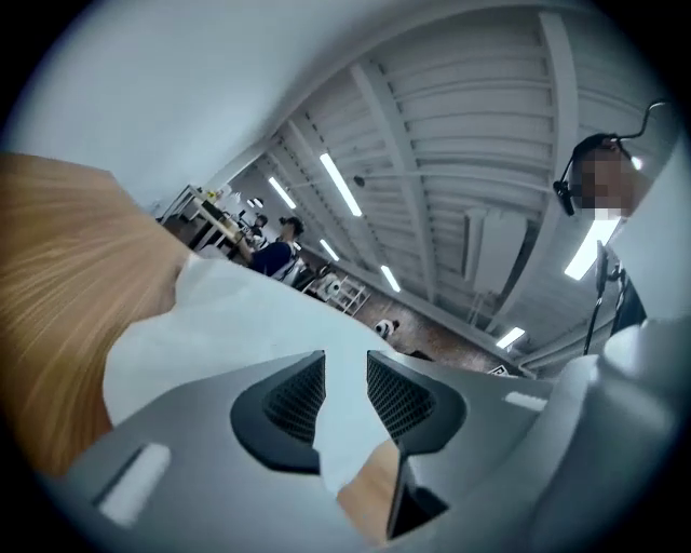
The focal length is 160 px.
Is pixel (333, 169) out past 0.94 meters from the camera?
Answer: yes
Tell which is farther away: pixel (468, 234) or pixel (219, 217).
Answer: pixel (468, 234)
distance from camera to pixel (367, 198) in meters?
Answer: 3.45 meters
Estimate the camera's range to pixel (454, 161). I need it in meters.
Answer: 1.56 meters
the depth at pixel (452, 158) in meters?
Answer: 1.54 meters
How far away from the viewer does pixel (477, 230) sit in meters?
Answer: 1.73 meters
